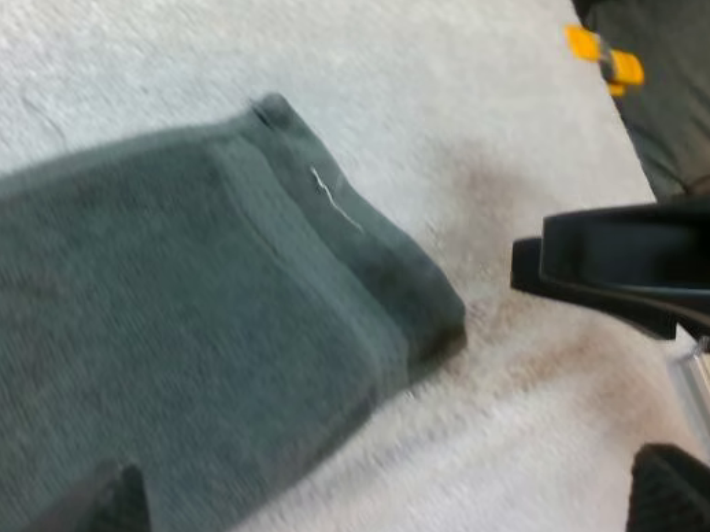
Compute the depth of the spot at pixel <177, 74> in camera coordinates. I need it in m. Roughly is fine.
0.35 metres

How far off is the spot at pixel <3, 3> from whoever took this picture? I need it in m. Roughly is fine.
0.31 metres

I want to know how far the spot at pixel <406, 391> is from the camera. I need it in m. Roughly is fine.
0.37 metres

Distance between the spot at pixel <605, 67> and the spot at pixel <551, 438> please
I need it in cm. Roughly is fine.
36 centimetres

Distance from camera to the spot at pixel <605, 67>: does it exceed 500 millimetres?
yes

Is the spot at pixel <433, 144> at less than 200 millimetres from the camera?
no

